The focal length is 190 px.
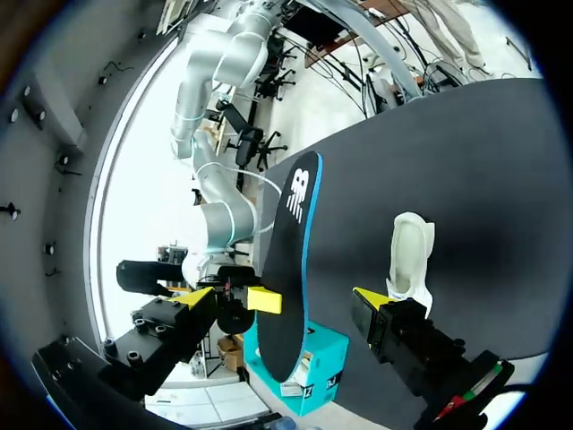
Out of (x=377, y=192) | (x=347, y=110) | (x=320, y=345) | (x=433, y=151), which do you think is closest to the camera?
(x=433, y=151)

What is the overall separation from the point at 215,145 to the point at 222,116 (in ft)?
1.961

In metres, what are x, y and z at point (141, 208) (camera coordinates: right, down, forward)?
(-2.278, -0.181, 2.364)

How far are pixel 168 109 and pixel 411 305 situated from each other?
154.95 inches

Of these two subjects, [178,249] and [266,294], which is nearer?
[266,294]

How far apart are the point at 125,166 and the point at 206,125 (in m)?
1.606

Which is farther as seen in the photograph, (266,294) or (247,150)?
(247,150)

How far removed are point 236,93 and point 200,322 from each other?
450.0 cm

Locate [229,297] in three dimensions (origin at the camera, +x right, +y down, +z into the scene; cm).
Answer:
(-7.5, 10.7, 23.6)

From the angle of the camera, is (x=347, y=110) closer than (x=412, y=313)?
No

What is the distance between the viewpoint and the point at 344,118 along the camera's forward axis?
1608 millimetres

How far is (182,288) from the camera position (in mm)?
2298

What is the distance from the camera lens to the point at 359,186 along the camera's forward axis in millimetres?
531

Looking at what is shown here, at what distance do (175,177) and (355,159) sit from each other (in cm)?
299.5

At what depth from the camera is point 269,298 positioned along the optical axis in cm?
18.4

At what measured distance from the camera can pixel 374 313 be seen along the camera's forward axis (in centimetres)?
7.4

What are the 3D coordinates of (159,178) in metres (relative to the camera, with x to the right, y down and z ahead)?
(-2.039, -0.669, 2.551)

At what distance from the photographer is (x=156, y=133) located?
2.482 meters

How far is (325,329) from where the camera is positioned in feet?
1.733

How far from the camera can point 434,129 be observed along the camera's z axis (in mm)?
330

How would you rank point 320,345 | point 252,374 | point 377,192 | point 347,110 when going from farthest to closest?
point 252,374, point 347,110, point 377,192, point 320,345

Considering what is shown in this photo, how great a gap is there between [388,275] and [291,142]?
7.344 feet

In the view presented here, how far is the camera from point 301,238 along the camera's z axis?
6.67 inches
